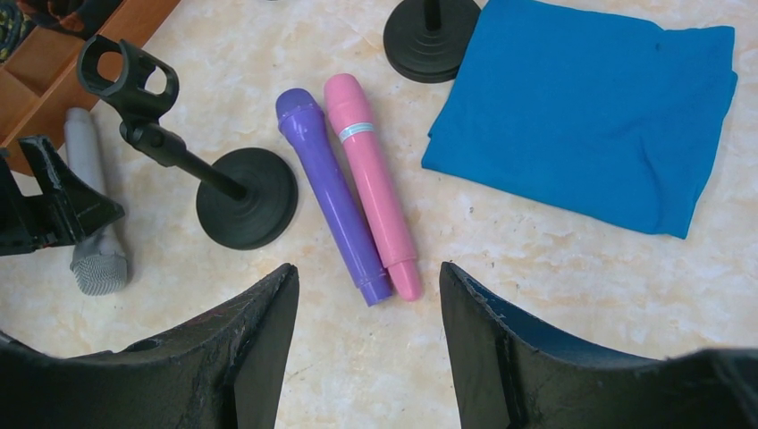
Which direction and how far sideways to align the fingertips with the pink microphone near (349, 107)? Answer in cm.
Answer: Left by 2.5cm
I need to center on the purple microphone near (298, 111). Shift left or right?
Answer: Left
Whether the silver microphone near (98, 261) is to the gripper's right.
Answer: No
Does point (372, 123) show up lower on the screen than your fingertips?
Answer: No
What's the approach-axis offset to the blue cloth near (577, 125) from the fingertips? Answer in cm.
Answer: Roughly 21.9cm
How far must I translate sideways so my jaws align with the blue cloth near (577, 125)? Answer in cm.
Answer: Right by 19.2cm
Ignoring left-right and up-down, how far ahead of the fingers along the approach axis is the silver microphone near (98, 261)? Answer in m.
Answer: Roughly 0.136m
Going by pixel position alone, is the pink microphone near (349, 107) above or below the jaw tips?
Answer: Above
